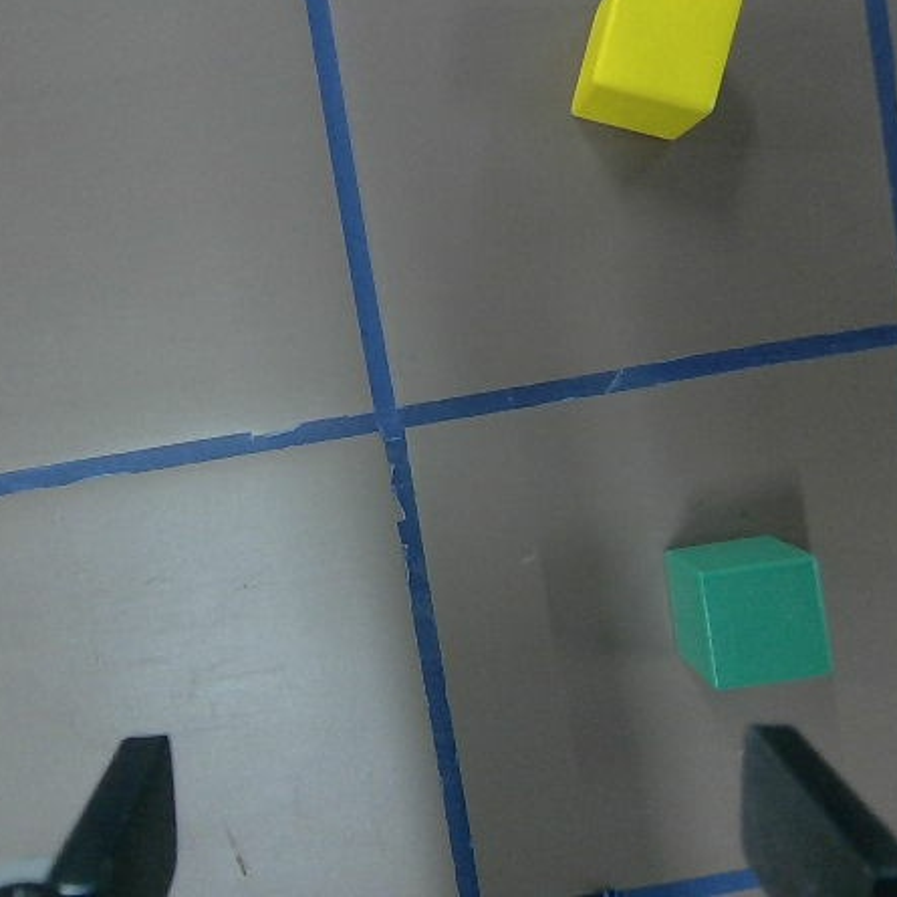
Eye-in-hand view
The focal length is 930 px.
If the image is split into two equal columns numbered 0 and 1 from the right, which holds the yellow block near column 662, row 35, column 1 or column 0?
1: column 1 2: column 0
Answer:
2
With the camera turning rightward, would whatever is at the centre of the current view leave the shot earlier or later than the yellow block near column 662, row 35?
1: later 2: earlier
Answer:
2
